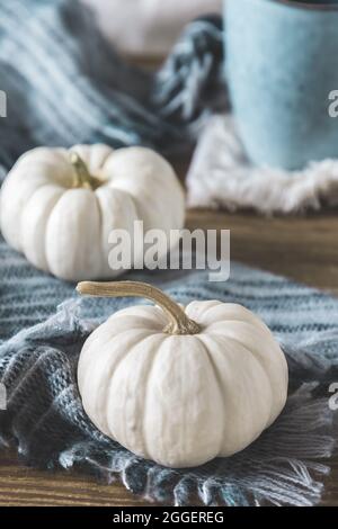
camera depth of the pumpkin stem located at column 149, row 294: 24 inches
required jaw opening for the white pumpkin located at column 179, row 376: 3 inches
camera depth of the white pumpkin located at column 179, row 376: 23 inches
